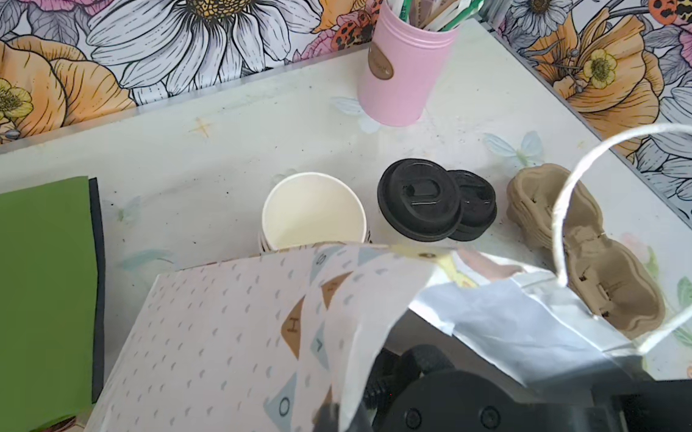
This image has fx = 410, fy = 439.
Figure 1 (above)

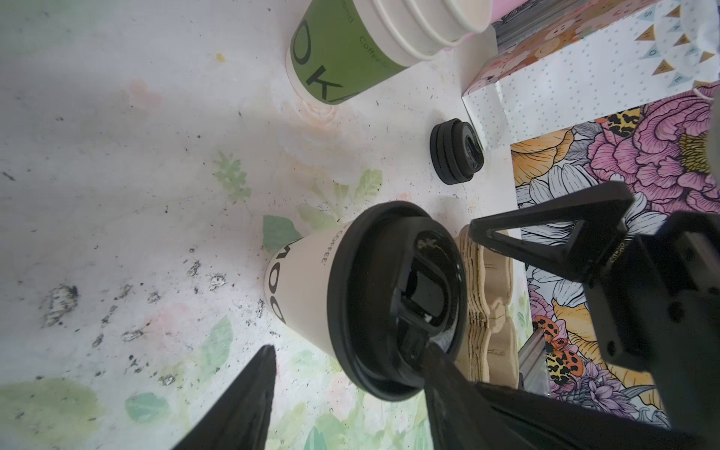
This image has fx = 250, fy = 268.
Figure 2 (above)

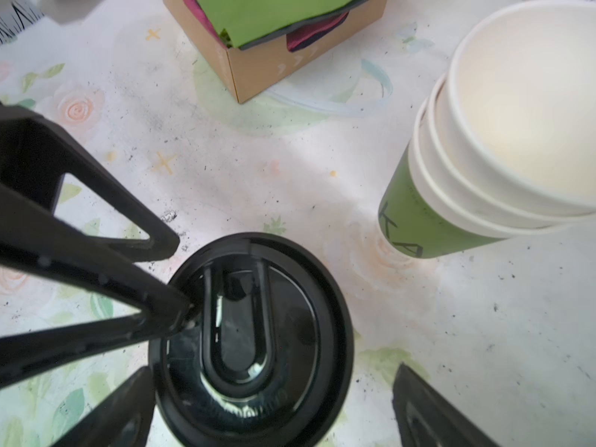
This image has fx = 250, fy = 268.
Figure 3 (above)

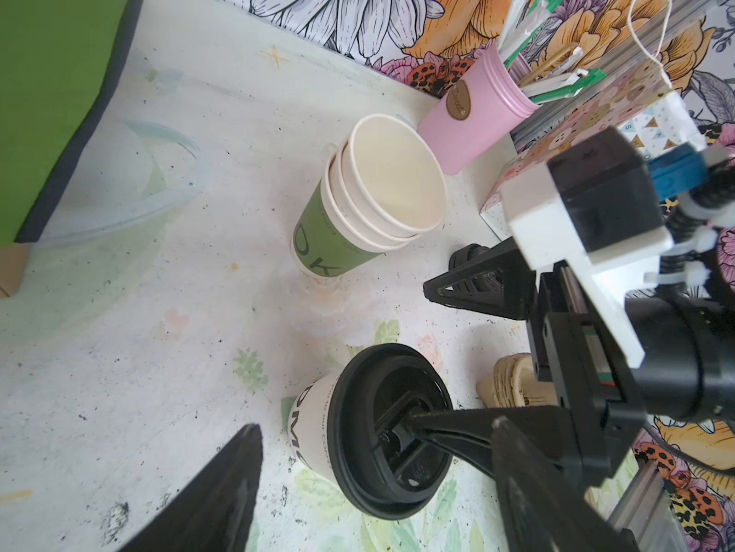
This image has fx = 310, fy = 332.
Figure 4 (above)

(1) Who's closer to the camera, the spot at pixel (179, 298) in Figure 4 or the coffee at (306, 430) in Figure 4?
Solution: the coffee at (306, 430) in Figure 4
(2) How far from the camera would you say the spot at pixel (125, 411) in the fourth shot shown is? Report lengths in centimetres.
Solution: about 21.1 cm
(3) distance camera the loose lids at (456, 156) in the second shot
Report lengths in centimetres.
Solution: about 35.3 cm
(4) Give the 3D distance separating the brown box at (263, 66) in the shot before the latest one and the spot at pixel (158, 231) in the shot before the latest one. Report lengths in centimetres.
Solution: about 20.5 cm
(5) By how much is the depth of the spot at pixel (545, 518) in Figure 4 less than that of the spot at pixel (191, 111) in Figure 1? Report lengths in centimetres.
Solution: 48.2 cm
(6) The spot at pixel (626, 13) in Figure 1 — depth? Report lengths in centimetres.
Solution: about 66.3 cm
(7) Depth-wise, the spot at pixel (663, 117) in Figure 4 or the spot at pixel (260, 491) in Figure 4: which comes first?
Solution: the spot at pixel (260, 491) in Figure 4
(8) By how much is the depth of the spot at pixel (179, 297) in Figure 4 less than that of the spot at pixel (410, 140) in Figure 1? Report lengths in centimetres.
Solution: 36.1 cm
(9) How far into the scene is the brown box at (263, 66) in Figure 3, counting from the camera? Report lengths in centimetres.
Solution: about 26.2 cm
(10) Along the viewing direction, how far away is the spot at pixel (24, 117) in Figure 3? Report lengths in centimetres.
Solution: about 9.6 cm
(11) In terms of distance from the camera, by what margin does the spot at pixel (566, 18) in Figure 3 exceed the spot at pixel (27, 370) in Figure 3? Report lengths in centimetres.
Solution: about 5.4 cm
